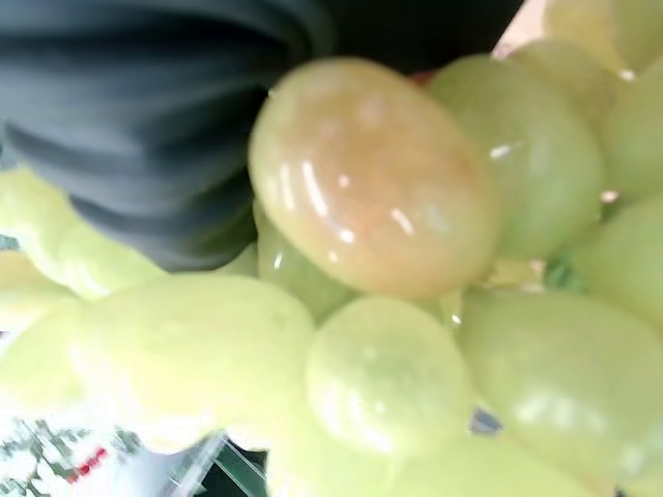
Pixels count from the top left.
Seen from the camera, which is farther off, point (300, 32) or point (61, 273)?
Point (61, 273)

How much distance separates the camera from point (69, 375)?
Roughly 0.064 m

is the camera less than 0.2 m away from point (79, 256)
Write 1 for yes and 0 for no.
1

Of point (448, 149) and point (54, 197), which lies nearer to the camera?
Point (448, 149)

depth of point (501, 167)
Roughly 0.060 m

